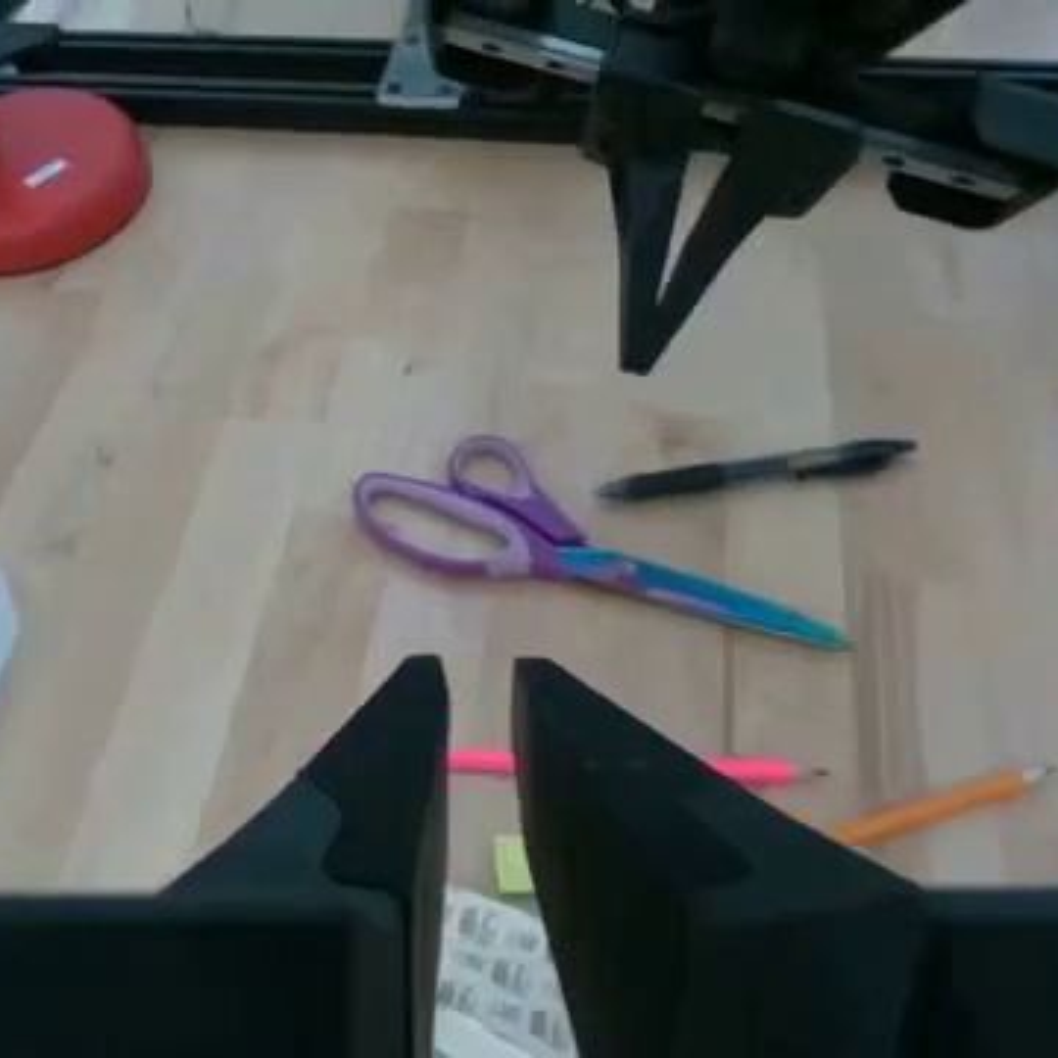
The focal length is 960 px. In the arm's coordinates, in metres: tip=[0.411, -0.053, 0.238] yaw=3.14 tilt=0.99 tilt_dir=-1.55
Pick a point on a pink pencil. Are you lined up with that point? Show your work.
Pink pencil: pixel (483, 762)
Where the gripper would land if it went straight down: (465, 1045)
Gap right in the picture ≈ 0.011 m
Gap up in the picture ≈ 0.094 m
Picture right, in the arm's axes = (cos(yaw), sin(yaw)) = (cos(3.14), sin(3.14)) = (-1.000, 0.002)
Picture up, in the arm's axes = (-sin(yaw), cos(yaw)) = (-0.002, -1.000)
Move = gap right * picture right + gap up * picture up = 0.011 * (-1.000, 0.002) + 0.094 * (-0.002, -1.000) = (-0.011, -0.094) m
New position = tip + move = (0.411, -0.053) + (-0.011, -0.094) = (0.400, -0.147) m
Distance to move = sqrt((-0.011)^2 + (-0.094)^2) = 0.095 m
Lined up (within 0.02 m)? 0.095 >= 0.02, so no
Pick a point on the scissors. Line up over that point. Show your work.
Scissors: pixel (548, 553)
Where the gripper would land if it went straight down: (465, 1045)
Gap right in the picture ≈ 0.042 m
Gap up in the picture ≈ 0.180 m
Picture right, in the arm's axes = (cos(yaw), sin(yaw)) = (cos(3.14), sin(3.14)) = (-1.000, 0.002)
Picture up, in the arm's axes = (-sin(yaw), cos(yaw)) = (-0.002, -1.000)
Move = gap right * picture right + gap up * picture up = 0.042 * (-1.000, 0.002) + 0.180 * (-0.002, -1.000) = (-0.042, -0.180) m
New position = tip + move = (0.411, -0.053) + (-0.042, -0.180) = (0.369, -0.233) m
Distance to move = sqrt((-0.042)^2 + (-0.180)^2) = 0.185 m
Already lined up (within 0.02 m)? 0.185 >= 0.02, so no
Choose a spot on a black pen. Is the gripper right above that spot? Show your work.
Black pen: pixel (862, 456)
Where the gripper would land if it went straight down: (465, 1045)
Gap right in the picture ≈ 0.184 m
Gap up in the picture ≈ 0.224 m
Picture right, in the arm's axes = (cos(yaw), sin(yaw)) = (cos(3.14), sin(3.14)) = (-1.000, 0.002)
Picture up, in the arm's axes = (-sin(yaw), cos(yaw)) = (-0.002, -1.000)
Move = gap right * picture right + gap up * picture up = 0.184 * (-1.000, 0.002) + 0.224 * (-0.002, -1.000) = (-0.184, -0.224) m
New position = tip + move = (0.411, -0.053) + (-0.184, -0.224) = (0.227, -0.277) m
Distance to move = sqrt((-0.184)^2 + (-0.224)^2) = 0.290 m
Lined up (within 0.02 m)? 0.290 >= 0.02, so no
